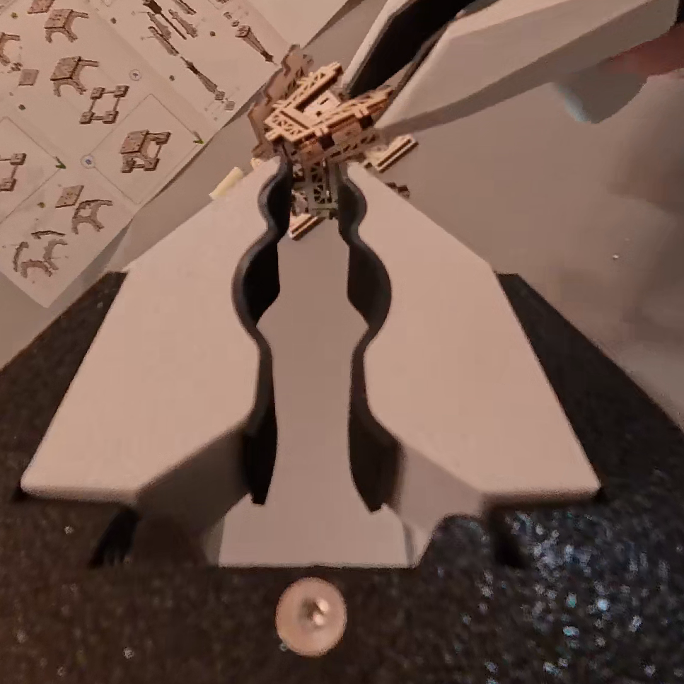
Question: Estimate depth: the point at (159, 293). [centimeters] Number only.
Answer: 9.1

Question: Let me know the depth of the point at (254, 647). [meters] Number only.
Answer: 0.054

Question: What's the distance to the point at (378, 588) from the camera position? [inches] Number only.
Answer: 2.3

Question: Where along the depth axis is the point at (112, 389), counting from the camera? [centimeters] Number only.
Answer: 7.7

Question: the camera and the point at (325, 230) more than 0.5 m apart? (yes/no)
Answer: no

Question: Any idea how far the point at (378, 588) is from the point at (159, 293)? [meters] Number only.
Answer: 0.055

